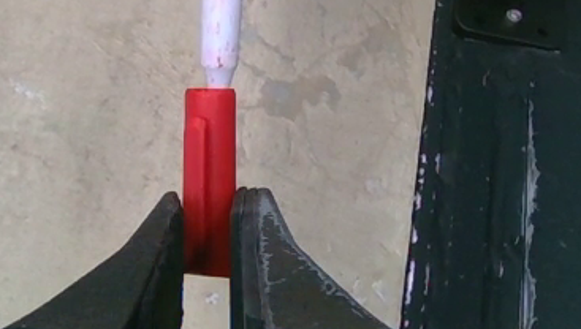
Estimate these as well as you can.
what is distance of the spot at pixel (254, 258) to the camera ~10.4 centimeters
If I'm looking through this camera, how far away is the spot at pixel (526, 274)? ~37.3 centimeters
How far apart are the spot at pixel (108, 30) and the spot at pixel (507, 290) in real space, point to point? ~27.1 centimeters
